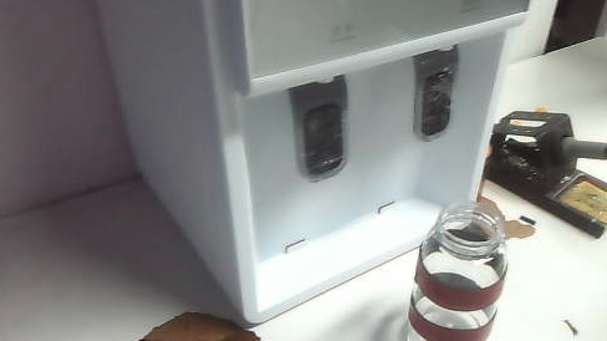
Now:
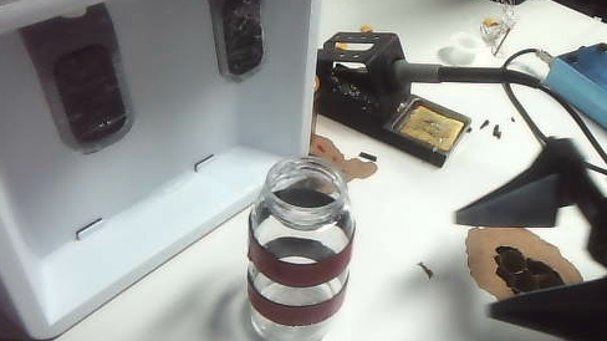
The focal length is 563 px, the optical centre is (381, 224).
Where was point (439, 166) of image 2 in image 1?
[597, 236]
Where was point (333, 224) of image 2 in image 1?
[488, 260]
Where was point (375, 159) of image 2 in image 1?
[533, 223]
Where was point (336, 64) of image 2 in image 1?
[508, 137]
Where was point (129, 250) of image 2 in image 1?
[321, 266]
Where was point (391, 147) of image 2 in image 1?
[550, 214]
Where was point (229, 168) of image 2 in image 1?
[406, 214]
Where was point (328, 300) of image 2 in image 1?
[476, 329]
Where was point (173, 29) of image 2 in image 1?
[384, 97]
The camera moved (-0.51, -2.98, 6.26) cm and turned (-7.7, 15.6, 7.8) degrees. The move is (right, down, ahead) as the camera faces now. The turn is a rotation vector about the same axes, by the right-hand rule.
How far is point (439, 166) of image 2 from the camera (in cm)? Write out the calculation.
Same point in image 1: (597, 236)
Lens distortion: small
Corrected for the turn = (597, 236) rotated by (7.7, -15.6, -7.8) degrees = (430, 144)
Disparity in y = 144 - 166 = -22 px
Pixels from centre = 144 - 224 = -80 px
Depth = (focal length * move down - pixels from centre * move ahead) / disparity = (563 * (-2.98) - (-80) * 6.26) / (-22) = (-1677.74 - (-500.8)) / (-22) = -1176.94 / (-22) = 53.5 cm
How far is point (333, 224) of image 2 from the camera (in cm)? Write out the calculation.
Same point in image 1: (488, 260)
Lens distortion: small
Corrected for the turn = (488, 260) rotated by (7.7, -15.6, -7.8) degrees = (332, 180)
Disparity in y = 180 - 224 = -44 px
Pixels from centre = 180 - 224 = -44 px
Depth = (focal length * move down - pixels from centre * move ahead) / disparity = (563 * (-2.98) - (-44) * 6.26) / (-44) = (-1677.74 - (-275.44)) / (-44) = -1402.3 / (-44) = 31.9 cm
